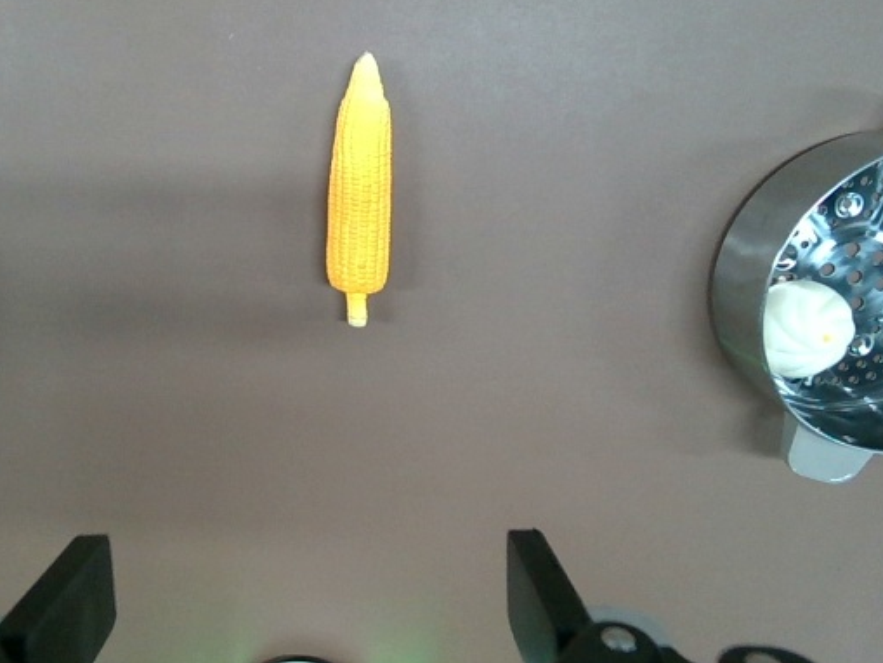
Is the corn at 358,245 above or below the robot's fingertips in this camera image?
above
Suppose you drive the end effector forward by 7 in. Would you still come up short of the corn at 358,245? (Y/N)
Y
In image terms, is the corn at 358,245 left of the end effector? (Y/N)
N
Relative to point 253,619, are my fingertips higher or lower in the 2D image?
higher
